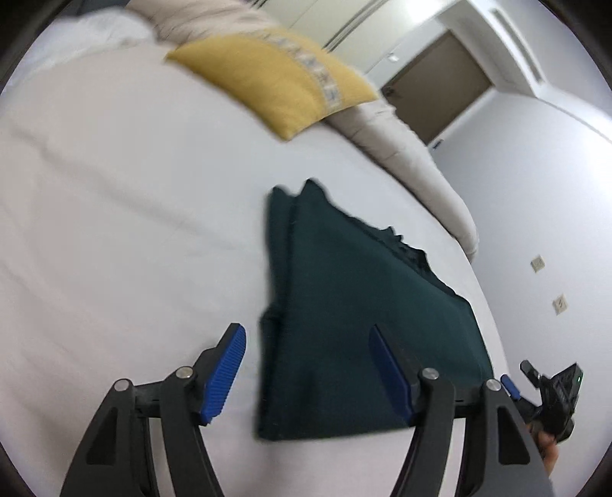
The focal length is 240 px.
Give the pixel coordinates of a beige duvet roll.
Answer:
(421,172)

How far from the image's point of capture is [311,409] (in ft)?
0.418

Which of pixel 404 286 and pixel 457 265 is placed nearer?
pixel 404 286

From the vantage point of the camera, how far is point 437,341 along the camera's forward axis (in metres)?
0.255

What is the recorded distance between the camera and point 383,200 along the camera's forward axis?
0.475 m

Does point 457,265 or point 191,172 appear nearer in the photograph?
point 191,172

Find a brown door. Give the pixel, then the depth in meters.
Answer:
(436, 99), 1.855 meters

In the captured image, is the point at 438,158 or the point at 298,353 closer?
the point at 298,353

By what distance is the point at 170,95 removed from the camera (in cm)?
23.9

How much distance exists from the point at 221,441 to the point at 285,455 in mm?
40

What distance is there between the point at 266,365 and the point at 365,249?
17.4 cm

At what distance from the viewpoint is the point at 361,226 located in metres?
0.296

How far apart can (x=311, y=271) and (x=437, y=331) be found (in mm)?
207

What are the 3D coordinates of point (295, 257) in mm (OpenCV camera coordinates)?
(-9, -4, 189)

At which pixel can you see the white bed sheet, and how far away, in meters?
[115,229], 0.115 meters

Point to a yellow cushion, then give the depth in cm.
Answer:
(275,84), 33.9 cm

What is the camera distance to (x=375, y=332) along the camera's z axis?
3.97 inches

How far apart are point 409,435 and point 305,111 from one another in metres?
0.504

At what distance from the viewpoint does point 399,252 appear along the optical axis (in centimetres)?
34.1

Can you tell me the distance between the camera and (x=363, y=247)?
25.9 centimetres

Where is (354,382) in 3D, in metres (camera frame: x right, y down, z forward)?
(0.036, 0.089, 0.155)

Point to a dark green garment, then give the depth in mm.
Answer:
[356, 317], 193 mm
